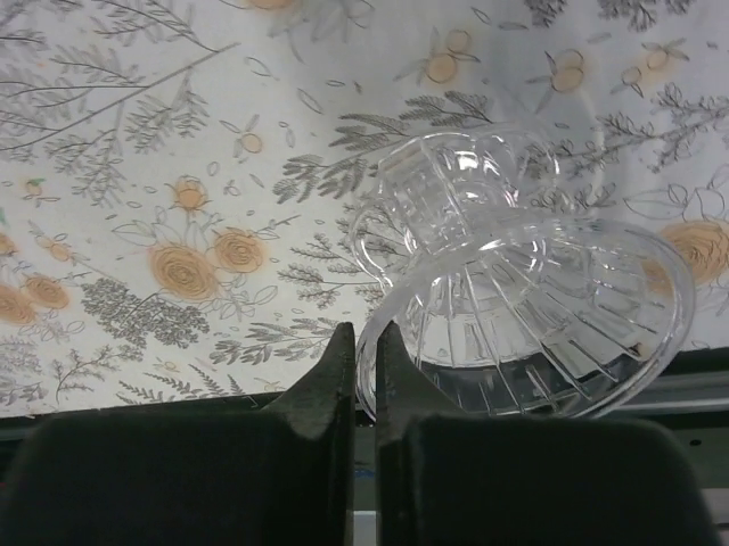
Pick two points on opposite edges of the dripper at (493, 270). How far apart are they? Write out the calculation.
Real size ≈ 15.4 cm
Edge pixels: (366, 271), (688, 269)
Apparent size = sqrt((688 - 366)^2 + (271 - 269)^2) = 322 px
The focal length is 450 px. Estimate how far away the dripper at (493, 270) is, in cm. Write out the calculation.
Distance = focal length * real size / apparent size = 450 * 15.4 / 322 = 21.5 cm
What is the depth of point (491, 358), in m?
0.228
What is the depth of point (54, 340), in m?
0.318
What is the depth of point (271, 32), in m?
0.174
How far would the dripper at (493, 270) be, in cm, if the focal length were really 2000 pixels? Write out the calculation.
Distance = focal length * real size / apparent size = 2000 * 15.4 / 322 = 95.7 cm
